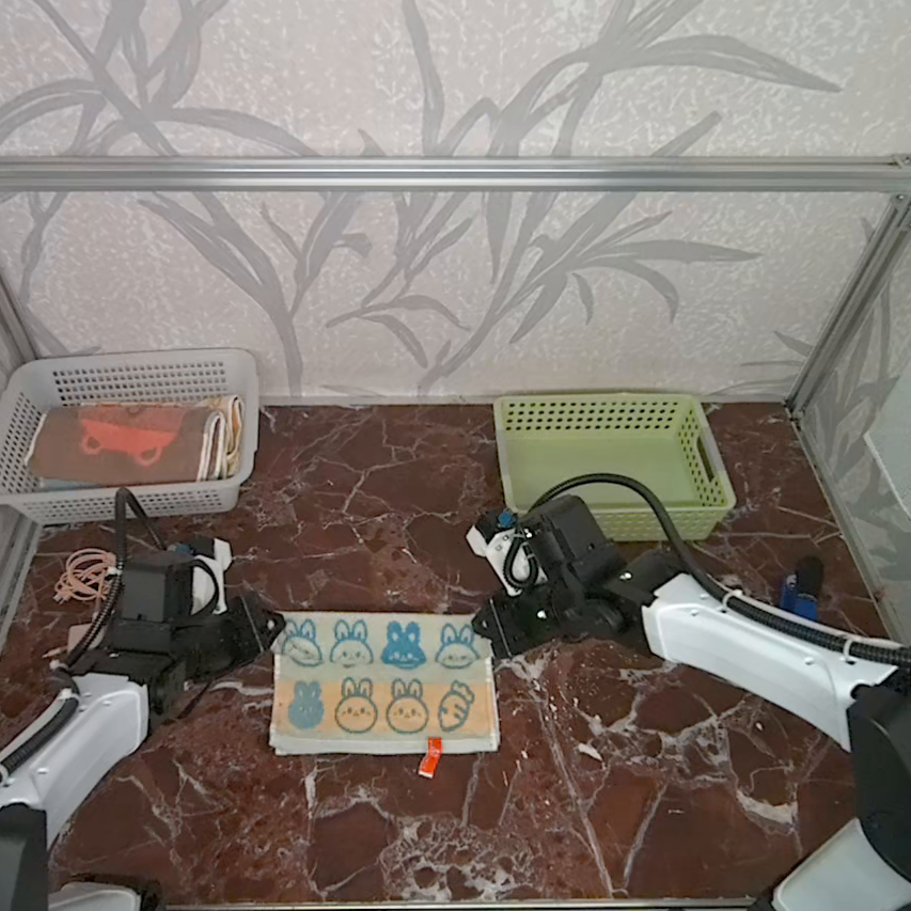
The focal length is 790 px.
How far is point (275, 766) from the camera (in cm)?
88.5
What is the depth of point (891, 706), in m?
0.461
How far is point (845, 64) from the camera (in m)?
0.898
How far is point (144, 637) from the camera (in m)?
0.703
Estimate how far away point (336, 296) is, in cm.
114.5
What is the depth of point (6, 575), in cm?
108.7
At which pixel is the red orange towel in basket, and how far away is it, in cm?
(104, 443), 110.8 cm
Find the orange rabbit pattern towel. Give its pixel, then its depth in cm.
(223, 445), 110.3 cm
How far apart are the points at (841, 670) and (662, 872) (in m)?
0.432
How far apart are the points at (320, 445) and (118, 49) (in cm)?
57.5
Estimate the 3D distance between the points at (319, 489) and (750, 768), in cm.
64.7
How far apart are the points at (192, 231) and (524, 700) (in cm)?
74.1
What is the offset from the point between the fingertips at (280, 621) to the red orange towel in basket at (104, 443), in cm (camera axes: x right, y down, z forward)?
-27.8, -21.1, 20.8
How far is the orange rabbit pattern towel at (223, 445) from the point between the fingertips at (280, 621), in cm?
31.0
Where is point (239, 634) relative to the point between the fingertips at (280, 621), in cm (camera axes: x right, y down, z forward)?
-2.7, -0.5, -10.0
